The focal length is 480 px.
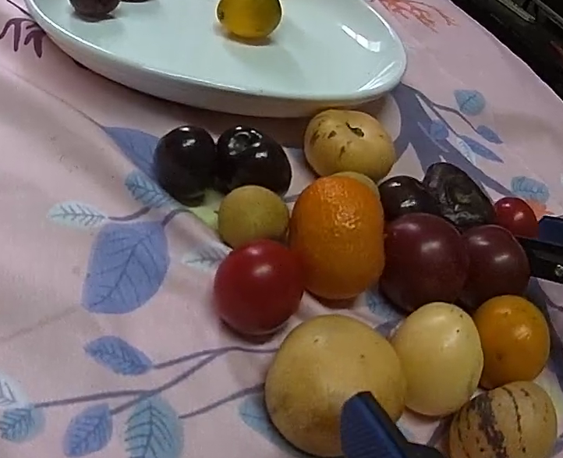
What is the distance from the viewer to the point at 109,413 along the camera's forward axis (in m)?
0.130

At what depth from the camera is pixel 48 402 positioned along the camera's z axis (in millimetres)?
126

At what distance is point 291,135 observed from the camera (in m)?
0.256

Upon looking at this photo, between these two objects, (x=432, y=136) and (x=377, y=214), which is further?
(x=432, y=136)

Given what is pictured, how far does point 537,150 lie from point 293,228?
0.932 feet

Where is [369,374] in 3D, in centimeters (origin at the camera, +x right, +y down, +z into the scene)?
(2.7, 4.2, 13.6)

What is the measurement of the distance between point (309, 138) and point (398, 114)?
113mm

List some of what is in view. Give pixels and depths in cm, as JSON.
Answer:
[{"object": "large pale-yellow round fruit", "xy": [332, 382], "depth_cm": 13.2}]

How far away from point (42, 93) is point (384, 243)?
0.583 feet

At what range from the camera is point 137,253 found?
0.566 ft

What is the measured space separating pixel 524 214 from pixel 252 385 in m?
0.179

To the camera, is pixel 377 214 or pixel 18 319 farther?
pixel 377 214

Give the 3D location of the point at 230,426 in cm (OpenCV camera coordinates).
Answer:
(-1.4, 6.1, 14.0)

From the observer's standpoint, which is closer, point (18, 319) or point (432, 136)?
point (18, 319)

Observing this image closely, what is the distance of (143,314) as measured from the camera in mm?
157

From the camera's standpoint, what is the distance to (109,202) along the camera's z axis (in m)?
0.185

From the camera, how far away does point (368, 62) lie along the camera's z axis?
32.4cm

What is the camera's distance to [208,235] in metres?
0.185
